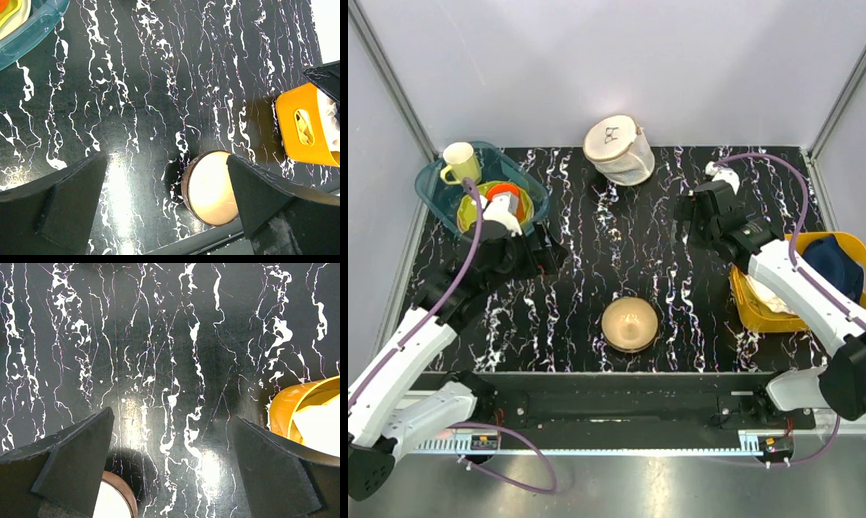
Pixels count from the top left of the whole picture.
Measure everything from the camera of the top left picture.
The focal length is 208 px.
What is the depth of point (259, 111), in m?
0.514
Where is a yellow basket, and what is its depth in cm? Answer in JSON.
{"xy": [305, 127], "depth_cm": 47.0}
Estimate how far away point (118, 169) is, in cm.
35.0
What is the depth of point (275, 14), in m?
0.590
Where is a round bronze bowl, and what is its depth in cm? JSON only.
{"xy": [212, 189], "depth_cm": 40.9}
